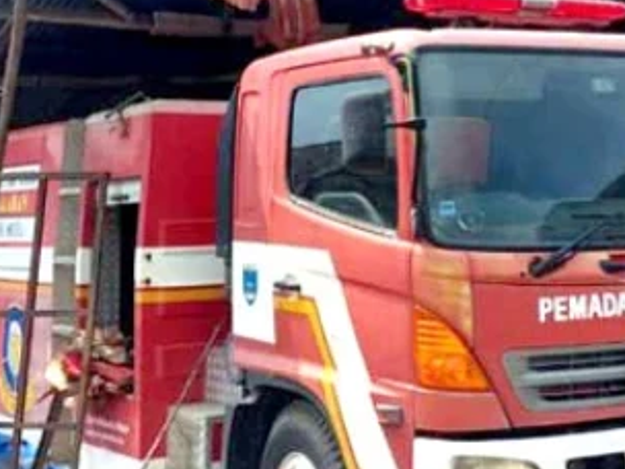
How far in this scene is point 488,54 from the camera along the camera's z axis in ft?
16.2

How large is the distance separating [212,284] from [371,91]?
1785 millimetres

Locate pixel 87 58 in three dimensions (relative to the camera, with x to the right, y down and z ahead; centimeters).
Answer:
(-190, -149, 1083)

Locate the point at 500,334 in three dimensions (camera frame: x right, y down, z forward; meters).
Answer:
(0.70, 0.37, 4.61)

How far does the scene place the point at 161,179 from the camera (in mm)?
6352

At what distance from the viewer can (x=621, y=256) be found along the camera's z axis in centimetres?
475

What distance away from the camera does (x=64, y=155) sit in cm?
730

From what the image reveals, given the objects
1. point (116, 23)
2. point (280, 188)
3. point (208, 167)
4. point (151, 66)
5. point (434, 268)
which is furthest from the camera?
point (151, 66)

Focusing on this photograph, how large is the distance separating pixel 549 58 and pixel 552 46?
6 centimetres

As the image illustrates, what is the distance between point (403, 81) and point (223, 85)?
546 cm

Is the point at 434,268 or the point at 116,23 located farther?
the point at 116,23

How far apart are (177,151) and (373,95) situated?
1663 mm

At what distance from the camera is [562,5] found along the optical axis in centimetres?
569

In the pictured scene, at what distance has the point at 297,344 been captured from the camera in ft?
17.5

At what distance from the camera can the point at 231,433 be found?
18.9 ft

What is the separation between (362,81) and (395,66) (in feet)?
0.83

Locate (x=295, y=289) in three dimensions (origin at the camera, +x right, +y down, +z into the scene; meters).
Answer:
(-0.07, 0.23, 5.34)

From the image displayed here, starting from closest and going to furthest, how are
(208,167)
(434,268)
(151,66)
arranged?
(434,268), (208,167), (151,66)

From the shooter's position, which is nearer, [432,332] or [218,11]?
[432,332]

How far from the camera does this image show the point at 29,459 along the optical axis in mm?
7359

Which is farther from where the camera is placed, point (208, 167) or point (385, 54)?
point (208, 167)

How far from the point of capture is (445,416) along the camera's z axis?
458 cm

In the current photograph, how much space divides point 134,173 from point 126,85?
410cm
